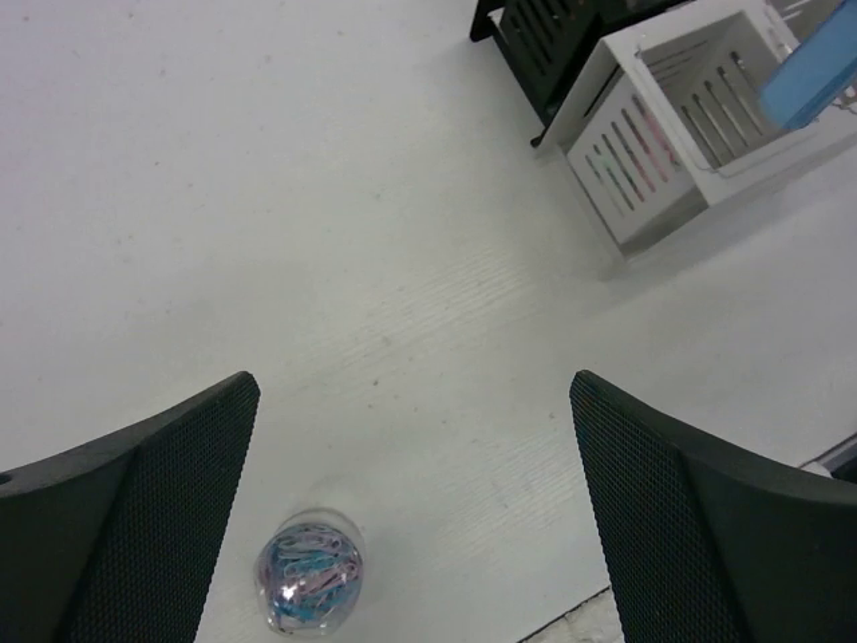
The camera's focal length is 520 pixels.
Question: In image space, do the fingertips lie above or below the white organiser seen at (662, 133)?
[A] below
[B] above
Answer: [A]

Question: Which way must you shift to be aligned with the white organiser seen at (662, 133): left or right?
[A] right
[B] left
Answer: [A]

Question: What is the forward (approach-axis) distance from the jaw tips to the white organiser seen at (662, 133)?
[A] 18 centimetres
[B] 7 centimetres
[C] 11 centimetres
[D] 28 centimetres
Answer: [A]

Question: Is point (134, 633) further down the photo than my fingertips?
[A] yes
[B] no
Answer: [A]

